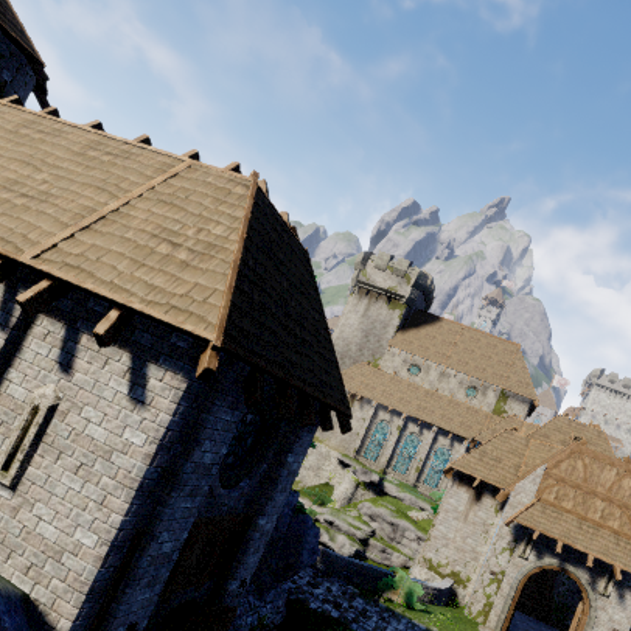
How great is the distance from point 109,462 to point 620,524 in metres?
21.4

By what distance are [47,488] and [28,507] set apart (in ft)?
1.23

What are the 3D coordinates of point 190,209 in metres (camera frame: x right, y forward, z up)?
(-2.05, 9.20, 1.73)

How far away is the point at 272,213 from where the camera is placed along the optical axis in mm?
10609

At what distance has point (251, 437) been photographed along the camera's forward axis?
33.9 feet

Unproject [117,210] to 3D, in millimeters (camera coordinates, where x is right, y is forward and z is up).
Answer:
(-3242, 9221, 1667)

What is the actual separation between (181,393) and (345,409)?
6148mm

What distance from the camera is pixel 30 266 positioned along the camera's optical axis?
801cm

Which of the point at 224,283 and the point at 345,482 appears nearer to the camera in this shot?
the point at 224,283

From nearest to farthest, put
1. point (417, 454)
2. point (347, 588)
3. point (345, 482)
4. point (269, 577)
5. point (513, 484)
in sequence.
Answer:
1. point (269, 577)
2. point (347, 588)
3. point (513, 484)
4. point (345, 482)
5. point (417, 454)

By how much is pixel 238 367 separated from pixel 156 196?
143 inches

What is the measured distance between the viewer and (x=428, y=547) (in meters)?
24.0

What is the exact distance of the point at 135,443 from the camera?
718cm

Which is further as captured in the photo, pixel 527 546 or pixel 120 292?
pixel 527 546

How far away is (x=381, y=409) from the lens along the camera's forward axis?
4520 centimetres

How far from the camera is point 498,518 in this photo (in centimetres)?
2314

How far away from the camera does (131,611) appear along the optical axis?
7.34 m

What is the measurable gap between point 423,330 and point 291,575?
1559 inches

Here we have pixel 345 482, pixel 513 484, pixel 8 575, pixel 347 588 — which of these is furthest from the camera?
pixel 345 482

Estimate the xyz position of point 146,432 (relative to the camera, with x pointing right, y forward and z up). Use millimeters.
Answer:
(-2314, 7181, -1698)

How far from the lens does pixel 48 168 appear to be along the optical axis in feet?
33.9

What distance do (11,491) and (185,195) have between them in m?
5.49
